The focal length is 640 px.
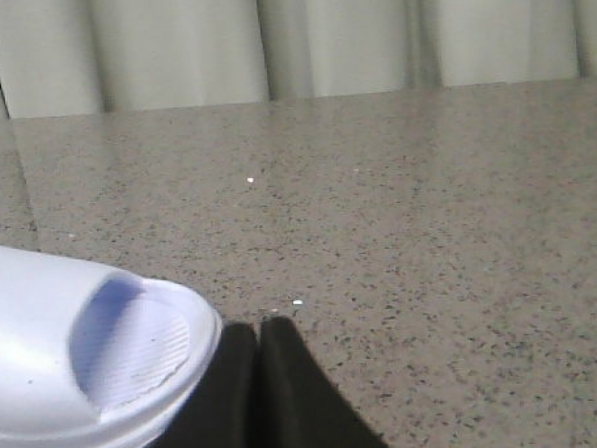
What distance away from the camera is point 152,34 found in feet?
2.016

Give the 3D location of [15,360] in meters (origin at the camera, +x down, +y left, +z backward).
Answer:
(0.045, 0.092, -0.207)

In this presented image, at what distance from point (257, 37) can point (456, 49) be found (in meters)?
0.189

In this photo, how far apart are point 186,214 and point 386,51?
1.010 feet

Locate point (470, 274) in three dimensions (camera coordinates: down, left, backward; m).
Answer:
(0.024, -0.081, -0.312)

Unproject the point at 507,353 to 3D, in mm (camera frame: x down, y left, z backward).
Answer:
(50, -81, -260)

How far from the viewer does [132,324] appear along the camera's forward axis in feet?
0.871

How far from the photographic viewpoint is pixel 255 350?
10.1 cm

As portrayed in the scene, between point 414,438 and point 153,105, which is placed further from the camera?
point 153,105

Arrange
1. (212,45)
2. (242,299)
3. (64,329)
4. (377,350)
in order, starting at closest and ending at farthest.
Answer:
(64,329) < (377,350) < (242,299) < (212,45)

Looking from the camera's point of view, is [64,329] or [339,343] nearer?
[64,329]

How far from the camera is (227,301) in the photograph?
304mm

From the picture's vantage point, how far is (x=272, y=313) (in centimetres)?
29.2

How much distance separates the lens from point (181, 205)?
0.411 metres

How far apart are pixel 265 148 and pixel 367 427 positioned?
0.425 m

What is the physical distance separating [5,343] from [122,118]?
422mm

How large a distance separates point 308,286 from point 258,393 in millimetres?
218

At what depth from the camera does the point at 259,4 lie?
23.66 inches

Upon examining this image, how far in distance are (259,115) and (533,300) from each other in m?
0.346

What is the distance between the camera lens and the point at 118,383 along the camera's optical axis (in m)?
0.232

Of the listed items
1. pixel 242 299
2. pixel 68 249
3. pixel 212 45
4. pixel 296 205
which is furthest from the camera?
pixel 212 45

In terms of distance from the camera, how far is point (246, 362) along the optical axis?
0.097 m

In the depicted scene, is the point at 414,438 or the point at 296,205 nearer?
the point at 414,438
